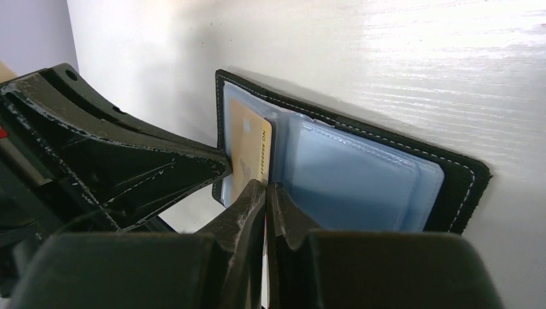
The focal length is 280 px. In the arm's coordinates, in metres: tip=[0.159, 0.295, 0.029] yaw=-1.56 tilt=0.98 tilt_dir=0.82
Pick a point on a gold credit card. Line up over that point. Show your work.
Gold credit card: at (251, 127)
Spot straight below the gripper: (268, 186)
Error right in the image: about -0.020 m
Error up in the image: about 0.030 m
Image right, in the arm's axes = (cos(yaw), sin(yaw)) = (cos(-1.56), sin(-1.56)) = (0.011, -1.000)
Image up, in the arm's axes = (-sin(yaw), cos(yaw)) = (1.000, 0.011)
Move = error right * image right + error up * image up = -0.020 * (0.011, -1.000) + 0.030 * (1.000, 0.011) = (0.030, 0.020) m
Goal = tip + move = (0.159, 0.295) + (0.030, 0.020) = (0.189, 0.315) m
Length of the move = sqrt(0.030^2 + 0.020^2) = 0.036 m
Lined up to begin with (within 0.02 m)? 0.036 >= 0.02, so no
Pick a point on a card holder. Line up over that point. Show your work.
Card holder: at (370, 180)
Spot straight below the gripper: (268, 186)
Error right in the image: about 0.051 m
Error up in the image: about 0.015 m
Image right, in the arm's axes = (cos(yaw), sin(yaw)) = (cos(-1.56), sin(-1.56)) = (0.011, -1.000)
Image up, in the arm's axes = (-sin(yaw), cos(yaw)) = (1.000, 0.011)
Move = error right * image right + error up * image up = 0.051 * (0.011, -1.000) + 0.015 * (1.000, 0.011) = (0.016, -0.051) m
Goal = tip + move = (0.159, 0.295) + (0.016, -0.051) = (0.175, 0.244) m
Length of the move = sqrt(0.016^2 + (-0.051)^2) = 0.053 m
Lined up to begin with (within 0.02 m)? 0.053 >= 0.02, so no
